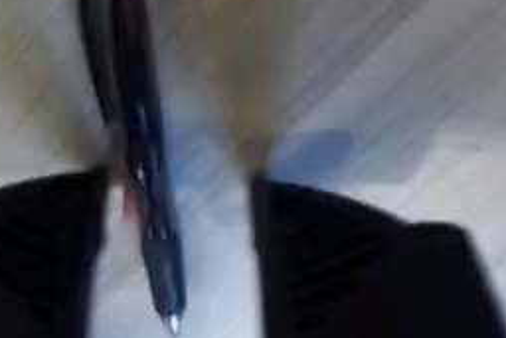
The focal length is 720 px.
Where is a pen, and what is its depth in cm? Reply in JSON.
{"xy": [131, 107], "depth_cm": 17.9}
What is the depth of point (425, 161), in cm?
20.2
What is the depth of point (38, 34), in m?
0.18
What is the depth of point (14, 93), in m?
0.19
